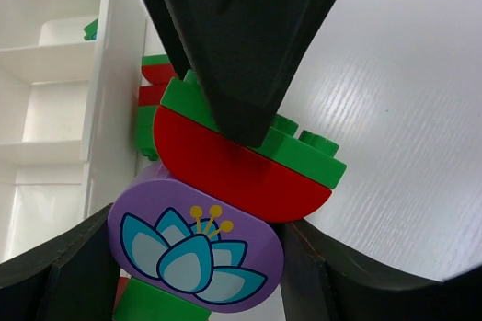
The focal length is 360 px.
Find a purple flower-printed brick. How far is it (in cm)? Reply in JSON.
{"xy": [181, 241], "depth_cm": 12.1}
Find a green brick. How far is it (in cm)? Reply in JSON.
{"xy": [147, 310], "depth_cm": 13.0}
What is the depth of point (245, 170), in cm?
11.6
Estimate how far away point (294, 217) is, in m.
0.12
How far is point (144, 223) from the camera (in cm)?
12.0
